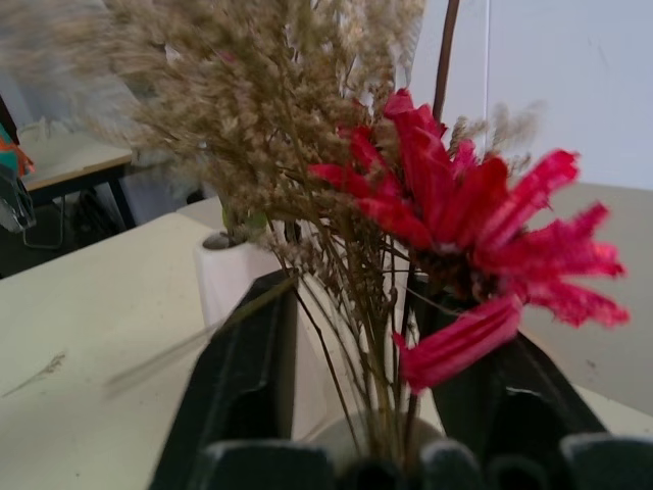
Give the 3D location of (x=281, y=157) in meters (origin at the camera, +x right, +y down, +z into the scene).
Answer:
(-0.009, -0.018, 0.087)

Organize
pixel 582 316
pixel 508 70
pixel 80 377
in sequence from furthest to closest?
pixel 508 70 > pixel 80 377 > pixel 582 316

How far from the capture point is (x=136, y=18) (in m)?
0.09

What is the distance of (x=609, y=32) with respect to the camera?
50.5cm

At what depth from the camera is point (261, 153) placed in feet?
0.29

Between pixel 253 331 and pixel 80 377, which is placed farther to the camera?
pixel 80 377

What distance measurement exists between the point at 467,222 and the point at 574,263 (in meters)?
0.02

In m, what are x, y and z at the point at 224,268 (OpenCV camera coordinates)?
(-0.056, 0.015, 0.233)

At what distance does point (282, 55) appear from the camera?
0.283 ft

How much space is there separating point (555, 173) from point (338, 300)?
0.05 metres

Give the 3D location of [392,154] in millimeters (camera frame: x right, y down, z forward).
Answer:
(14, -18, 81)

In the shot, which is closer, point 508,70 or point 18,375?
point 18,375

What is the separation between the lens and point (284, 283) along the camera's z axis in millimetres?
87

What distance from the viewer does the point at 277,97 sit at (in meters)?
0.09

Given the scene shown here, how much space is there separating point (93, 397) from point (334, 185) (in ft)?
1.17

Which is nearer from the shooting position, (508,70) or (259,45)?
(259,45)

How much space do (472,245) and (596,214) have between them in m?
0.02

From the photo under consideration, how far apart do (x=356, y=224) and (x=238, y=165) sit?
0.095ft

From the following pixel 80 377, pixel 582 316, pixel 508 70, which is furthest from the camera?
pixel 508 70

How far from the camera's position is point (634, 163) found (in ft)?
1.77

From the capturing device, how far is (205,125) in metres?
0.09

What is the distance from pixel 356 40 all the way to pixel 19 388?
1.424 feet

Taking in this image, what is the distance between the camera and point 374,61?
0.298 feet
